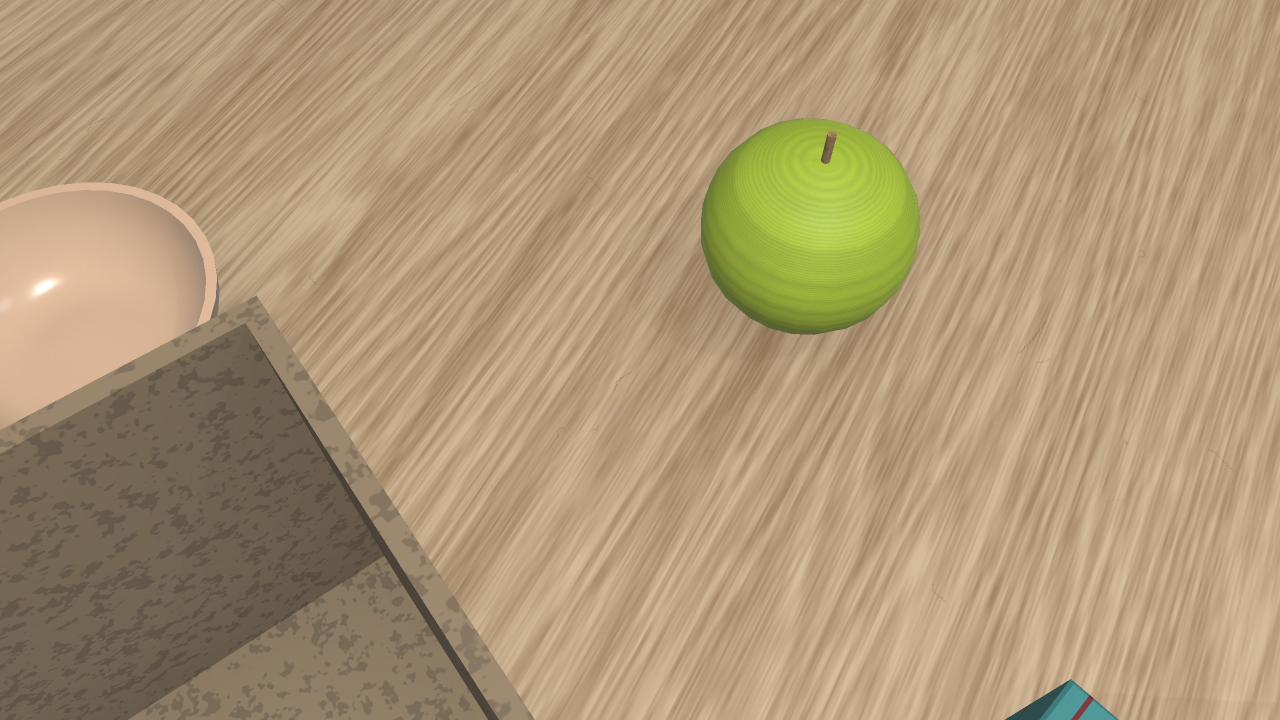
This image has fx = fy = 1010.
[request] Let me check the distance from the bowl seen at x=93, y=287 to the surface at x=1010, y=388.
(A) 0.186m
(B) 0.122m
(C) 0.283m
(D) 0.080m
[reply] (C) 0.283m
[request] Where along the depth axis is the bowl seen at x=93, y=287, counting from the camera?
(A) 0.144m
(B) 0.314m
[reply] (B) 0.314m
[request] Pick the farther one: the surface at x=258, y=365 or the surface at x=693, y=592.
(A) the surface at x=693, y=592
(B) the surface at x=258, y=365
[reply] (A) the surface at x=693, y=592
[request] Find the distance between the surface at x=13, y=496 and the camera.
(A) 0.078m
(B) 0.169m
[reply] (B) 0.169m
[request] How far does the surface at x=947, y=643 lie from the point of view of this shot?
(A) 0.057m
(B) 0.575m
(C) 0.267m
(D) 0.124m
[reply] (C) 0.267m
[request] Need depth of the surface at x=122, y=310 from the camera.
(A) 0.311m
(B) 0.160m
[reply] (A) 0.311m
[request] From this vantage point, how far off is the surface at x=1010, y=388?
(A) 0.306m
(B) 0.488m
[reply] (A) 0.306m
